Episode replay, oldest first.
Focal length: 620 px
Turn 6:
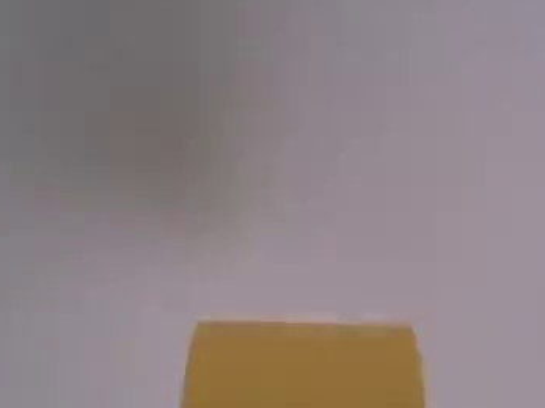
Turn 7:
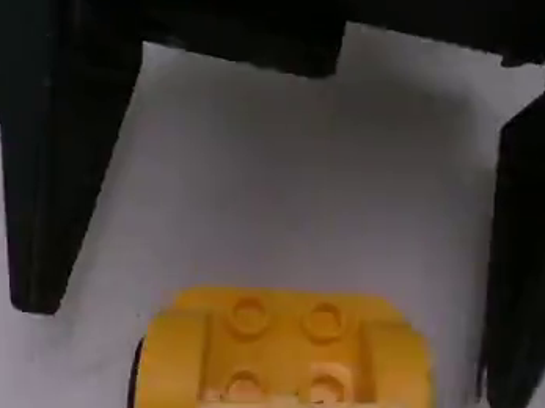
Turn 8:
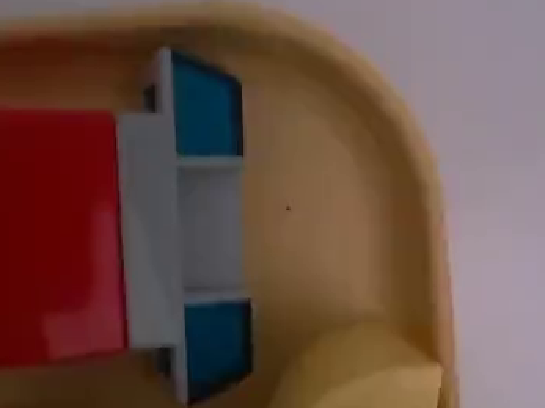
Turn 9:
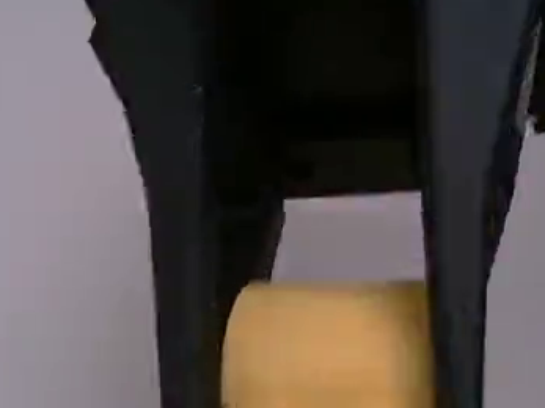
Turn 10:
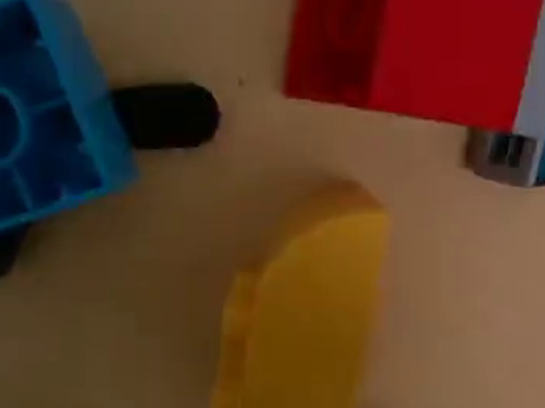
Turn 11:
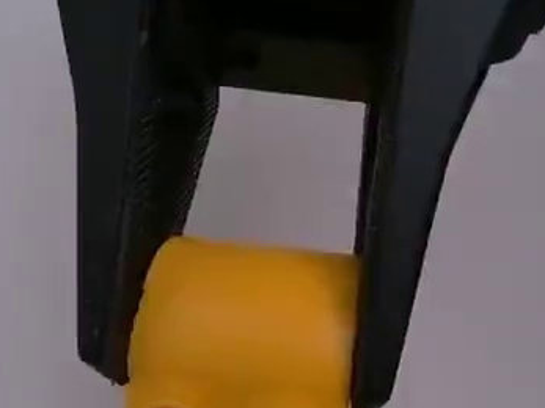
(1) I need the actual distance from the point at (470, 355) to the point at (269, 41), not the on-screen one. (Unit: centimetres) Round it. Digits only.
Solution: 22
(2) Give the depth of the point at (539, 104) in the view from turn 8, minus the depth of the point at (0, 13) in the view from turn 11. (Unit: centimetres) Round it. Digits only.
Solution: -27
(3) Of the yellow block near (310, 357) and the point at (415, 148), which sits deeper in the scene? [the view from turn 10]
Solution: point at (415, 148)
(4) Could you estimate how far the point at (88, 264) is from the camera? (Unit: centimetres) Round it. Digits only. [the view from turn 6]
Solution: 16
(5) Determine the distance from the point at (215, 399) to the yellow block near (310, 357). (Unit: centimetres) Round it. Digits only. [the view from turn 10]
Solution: 2
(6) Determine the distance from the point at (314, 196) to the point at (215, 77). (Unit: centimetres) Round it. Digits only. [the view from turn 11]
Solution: 20
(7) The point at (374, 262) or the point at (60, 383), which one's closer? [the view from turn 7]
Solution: point at (60, 383)
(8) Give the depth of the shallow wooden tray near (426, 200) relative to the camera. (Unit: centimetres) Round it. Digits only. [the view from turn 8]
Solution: 10
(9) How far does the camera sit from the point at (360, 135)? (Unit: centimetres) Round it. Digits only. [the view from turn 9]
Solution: 14
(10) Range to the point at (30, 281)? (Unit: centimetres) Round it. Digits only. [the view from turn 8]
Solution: 8
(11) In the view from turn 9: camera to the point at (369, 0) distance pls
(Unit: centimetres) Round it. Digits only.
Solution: 12
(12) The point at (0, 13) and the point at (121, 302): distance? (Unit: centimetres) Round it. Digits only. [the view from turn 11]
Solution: 35
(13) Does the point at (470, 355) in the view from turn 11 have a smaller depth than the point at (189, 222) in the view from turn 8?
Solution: No
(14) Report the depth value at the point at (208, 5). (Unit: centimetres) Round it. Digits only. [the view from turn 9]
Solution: 10
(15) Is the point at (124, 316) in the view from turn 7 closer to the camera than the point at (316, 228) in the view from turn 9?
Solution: Yes
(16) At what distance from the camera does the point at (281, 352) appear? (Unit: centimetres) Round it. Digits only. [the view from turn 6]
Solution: 8
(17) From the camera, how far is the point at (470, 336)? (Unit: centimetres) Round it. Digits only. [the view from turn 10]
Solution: 13
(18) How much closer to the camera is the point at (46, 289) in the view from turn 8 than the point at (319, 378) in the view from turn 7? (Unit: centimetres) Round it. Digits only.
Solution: 4
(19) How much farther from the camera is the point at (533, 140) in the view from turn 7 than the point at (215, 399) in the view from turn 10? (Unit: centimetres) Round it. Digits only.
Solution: 3
